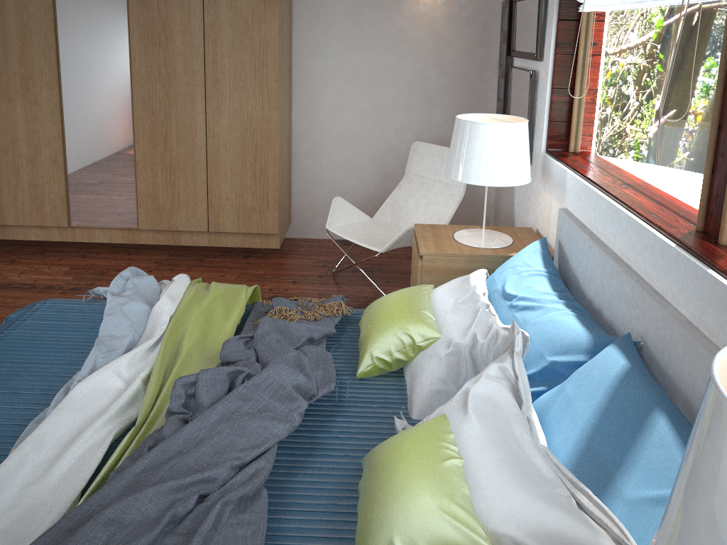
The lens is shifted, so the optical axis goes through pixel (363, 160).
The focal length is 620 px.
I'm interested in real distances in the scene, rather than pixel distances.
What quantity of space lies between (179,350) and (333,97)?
2.43 metres

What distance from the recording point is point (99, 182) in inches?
151

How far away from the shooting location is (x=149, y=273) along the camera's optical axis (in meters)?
3.77

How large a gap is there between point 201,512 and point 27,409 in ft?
2.84

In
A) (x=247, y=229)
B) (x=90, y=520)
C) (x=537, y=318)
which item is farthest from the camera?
(x=247, y=229)

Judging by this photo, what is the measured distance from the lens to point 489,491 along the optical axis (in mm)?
1319

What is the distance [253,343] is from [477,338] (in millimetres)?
747

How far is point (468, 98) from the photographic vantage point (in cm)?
427

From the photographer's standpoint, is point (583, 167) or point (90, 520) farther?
point (583, 167)

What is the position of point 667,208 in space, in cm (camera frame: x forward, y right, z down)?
(209, 102, 16)

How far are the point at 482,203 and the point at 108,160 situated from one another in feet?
8.22

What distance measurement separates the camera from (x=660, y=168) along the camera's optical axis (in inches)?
84.5

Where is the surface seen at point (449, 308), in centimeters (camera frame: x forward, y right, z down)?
(222, 31, 53)

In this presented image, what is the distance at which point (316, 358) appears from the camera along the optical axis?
6.96ft

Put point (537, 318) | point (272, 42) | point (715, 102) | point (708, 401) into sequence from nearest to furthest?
point (708, 401), point (715, 102), point (537, 318), point (272, 42)

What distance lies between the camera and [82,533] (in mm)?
1266

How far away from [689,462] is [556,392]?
1.11 meters

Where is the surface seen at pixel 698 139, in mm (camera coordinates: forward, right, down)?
(1905, 1029, -64)

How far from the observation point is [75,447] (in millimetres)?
1660

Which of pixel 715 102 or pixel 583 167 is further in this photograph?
pixel 583 167

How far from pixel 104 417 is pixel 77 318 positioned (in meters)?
0.85

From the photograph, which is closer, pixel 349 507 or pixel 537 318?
pixel 349 507

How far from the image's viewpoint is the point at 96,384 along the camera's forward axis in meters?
1.92
